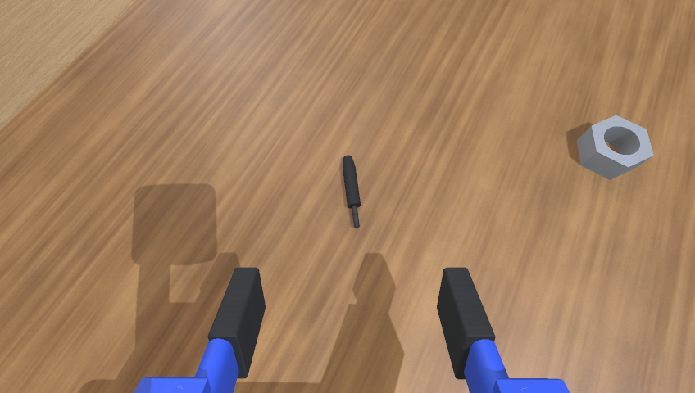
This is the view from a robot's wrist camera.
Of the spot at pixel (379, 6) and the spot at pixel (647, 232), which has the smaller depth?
the spot at pixel (647, 232)
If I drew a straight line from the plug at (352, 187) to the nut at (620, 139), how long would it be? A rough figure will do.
around 173 mm
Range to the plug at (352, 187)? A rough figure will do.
around 217 mm
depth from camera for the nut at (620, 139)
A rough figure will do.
around 225 mm
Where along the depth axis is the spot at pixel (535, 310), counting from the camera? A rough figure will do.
around 193 mm
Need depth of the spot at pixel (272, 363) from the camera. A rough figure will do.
around 188 mm
